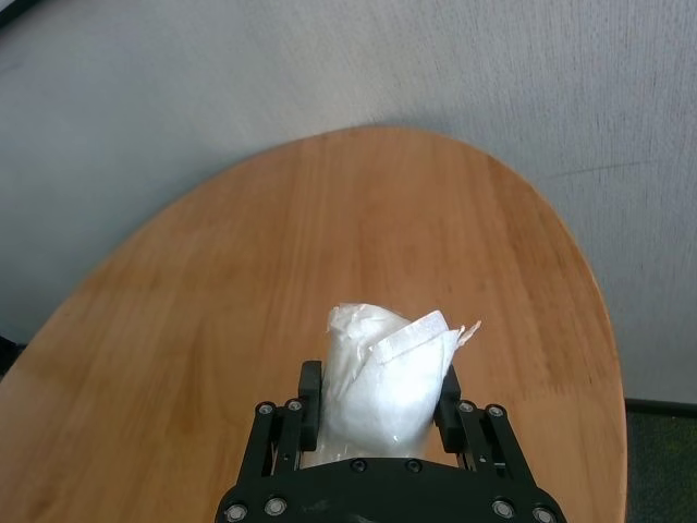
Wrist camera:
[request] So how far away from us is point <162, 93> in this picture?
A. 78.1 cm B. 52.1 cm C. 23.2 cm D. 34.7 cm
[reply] B
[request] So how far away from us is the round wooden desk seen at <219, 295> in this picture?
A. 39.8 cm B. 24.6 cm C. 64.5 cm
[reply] A
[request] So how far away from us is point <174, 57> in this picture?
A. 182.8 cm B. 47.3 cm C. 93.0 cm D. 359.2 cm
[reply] B
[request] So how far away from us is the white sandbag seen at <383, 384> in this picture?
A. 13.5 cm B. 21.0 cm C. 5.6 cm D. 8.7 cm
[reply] A
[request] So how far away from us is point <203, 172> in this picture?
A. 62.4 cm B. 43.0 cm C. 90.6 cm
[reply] A
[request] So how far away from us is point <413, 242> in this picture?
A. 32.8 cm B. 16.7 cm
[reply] A
